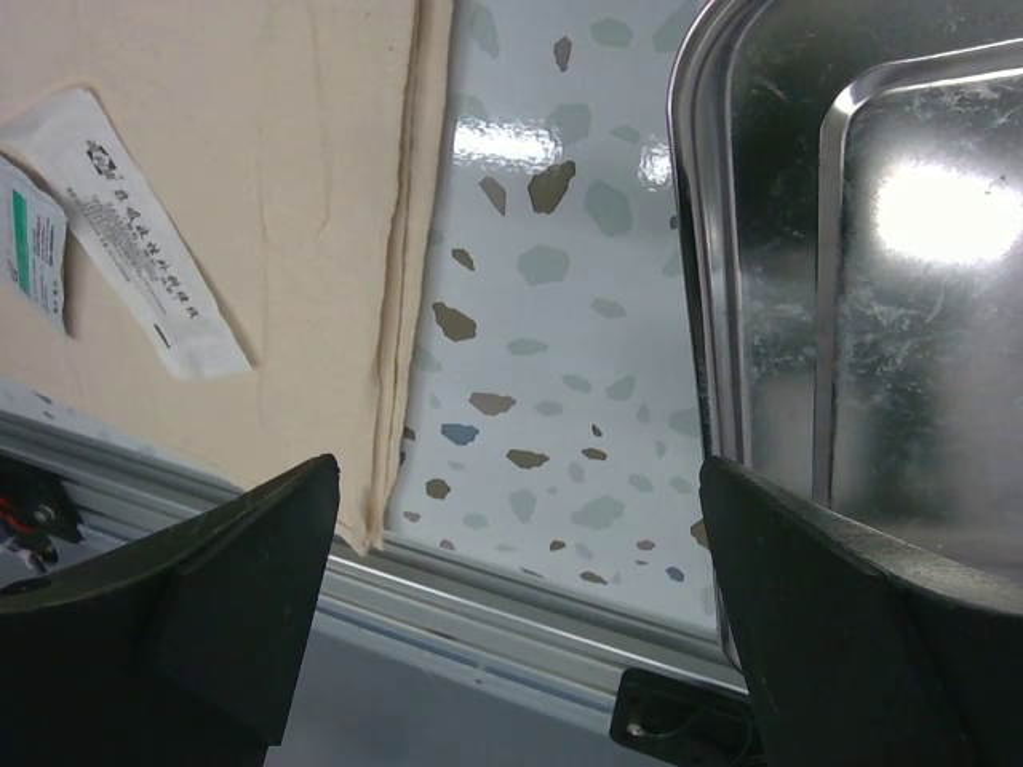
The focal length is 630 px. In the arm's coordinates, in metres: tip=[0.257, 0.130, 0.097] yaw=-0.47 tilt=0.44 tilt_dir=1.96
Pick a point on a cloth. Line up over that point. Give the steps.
Cloth: pixel (278, 123)
Spot straight below the gripper: (607, 308)
Offset right in the image ~ -0.118 m
Offset up in the image ~ 0.055 m
Image right, in the arm's axes = (cos(yaw), sin(yaw)) = (cos(-0.47), sin(-0.47)) = (0.892, -0.453)
Image up, in the arm's axes = (-sin(yaw), cos(yaw)) = (0.453, 0.892)
Move = offset right * image right + offset up * image up = -0.118 * (0.892, -0.453) + 0.055 * (0.453, 0.892) = (-0.080, 0.103) m
Goal = tip + move = (0.257, 0.130) + (-0.080, 0.103) = (0.177, 0.233) m
Length of the move = sqrt((-0.080)**2 + 0.103**2) = 0.130 m
Lined up before the move (within 0.02 m)? 0.130 >= 0.02, so no
